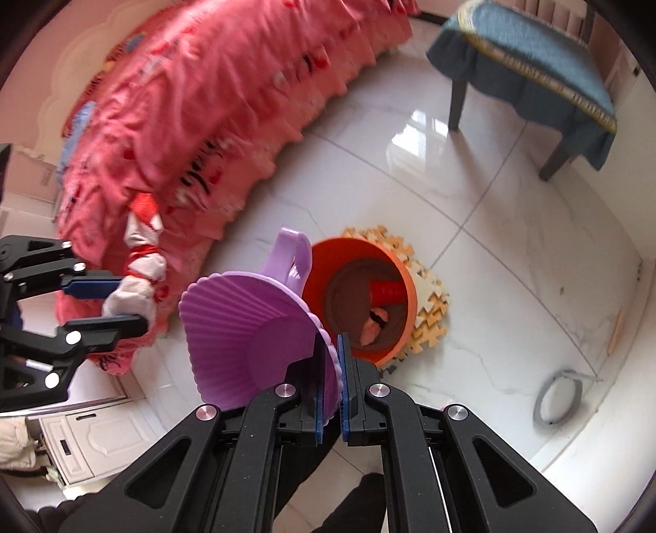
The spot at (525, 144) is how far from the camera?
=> 558 mm.
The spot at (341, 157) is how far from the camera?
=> 755 mm.
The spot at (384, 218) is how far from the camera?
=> 696 mm.
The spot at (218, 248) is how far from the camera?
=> 877 mm.
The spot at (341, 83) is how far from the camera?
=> 663 mm.
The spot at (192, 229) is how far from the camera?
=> 672 mm.
